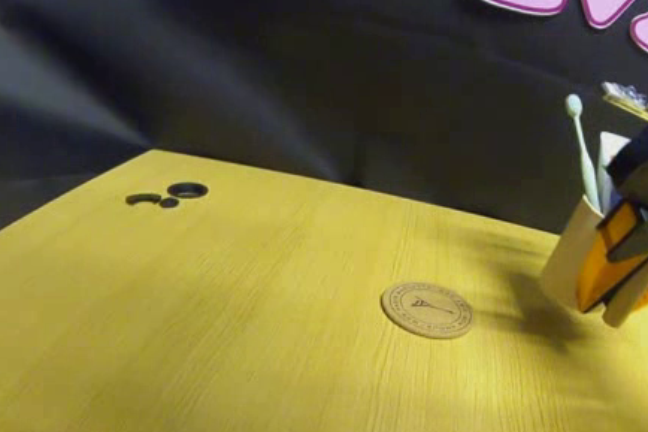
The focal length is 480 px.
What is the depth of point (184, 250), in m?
0.47
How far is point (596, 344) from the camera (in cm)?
43.9
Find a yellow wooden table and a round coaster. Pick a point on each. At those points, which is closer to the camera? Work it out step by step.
Yellow wooden table: at (235, 398), depth ≈ 31.0 cm
Round coaster: at (429, 310), depth ≈ 45.0 cm
Depths: 31.0 < 45.0
Closer: yellow wooden table
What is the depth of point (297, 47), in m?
0.55
